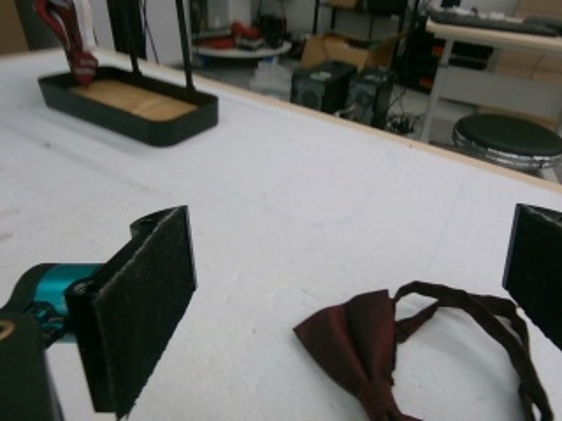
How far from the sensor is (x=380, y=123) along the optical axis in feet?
6.28

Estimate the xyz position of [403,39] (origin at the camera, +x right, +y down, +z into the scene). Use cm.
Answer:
(85.0, -119.2, 258.8)

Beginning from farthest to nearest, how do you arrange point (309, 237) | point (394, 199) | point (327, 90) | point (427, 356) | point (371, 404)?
1. point (327, 90)
2. point (394, 199)
3. point (309, 237)
4. point (427, 356)
5. point (371, 404)

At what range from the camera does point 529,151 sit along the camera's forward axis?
97.8 centimetres

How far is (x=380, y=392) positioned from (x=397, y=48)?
287.9 centimetres

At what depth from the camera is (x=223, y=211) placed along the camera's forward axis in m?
0.31

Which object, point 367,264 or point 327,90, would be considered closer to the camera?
point 367,264

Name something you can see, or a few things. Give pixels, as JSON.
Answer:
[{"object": "dark red bow tie", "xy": [376, 346]}]

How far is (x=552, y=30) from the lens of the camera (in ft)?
4.10

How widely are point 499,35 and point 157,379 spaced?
1.43 m

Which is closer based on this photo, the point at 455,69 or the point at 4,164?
the point at 4,164

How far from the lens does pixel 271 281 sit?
254mm

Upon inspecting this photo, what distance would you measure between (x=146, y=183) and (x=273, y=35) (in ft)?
9.63

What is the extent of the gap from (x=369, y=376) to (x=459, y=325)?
0.277 ft

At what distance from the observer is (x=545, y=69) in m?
2.00

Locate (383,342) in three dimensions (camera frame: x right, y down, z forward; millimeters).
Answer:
(52, 67, 190)

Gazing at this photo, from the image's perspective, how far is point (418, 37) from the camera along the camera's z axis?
2539 millimetres

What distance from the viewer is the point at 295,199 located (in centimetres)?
33.4
